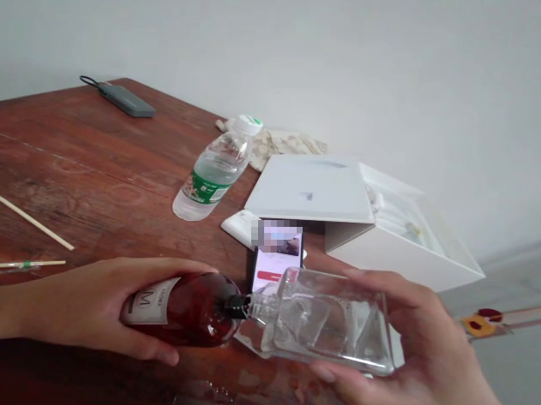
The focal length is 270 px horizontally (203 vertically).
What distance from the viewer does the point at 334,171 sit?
0.602m

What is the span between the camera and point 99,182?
38.4 centimetres

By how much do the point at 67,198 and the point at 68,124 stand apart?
0.252m

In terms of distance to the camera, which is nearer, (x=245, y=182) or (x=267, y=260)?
(x=267, y=260)

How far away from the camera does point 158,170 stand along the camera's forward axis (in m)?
0.481

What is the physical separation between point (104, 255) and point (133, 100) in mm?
520

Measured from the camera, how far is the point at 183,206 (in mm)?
404

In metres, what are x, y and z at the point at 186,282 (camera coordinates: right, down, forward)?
(-0.069, 0.086, 0.209)

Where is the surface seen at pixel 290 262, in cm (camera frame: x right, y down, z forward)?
(2.7, 11.6, 40.1)

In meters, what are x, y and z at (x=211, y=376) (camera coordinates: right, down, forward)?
(-0.060, 0.235, 0.264)

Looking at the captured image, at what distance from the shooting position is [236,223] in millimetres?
433

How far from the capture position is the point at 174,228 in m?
0.386

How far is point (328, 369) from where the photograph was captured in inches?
6.41

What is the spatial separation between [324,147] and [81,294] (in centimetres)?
85.1

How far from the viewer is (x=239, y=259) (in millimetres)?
404

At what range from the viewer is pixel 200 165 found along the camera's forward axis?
0.339 m

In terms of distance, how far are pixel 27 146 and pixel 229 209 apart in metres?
0.352

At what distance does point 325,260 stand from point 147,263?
0.363m

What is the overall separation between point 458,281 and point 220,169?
0.472m
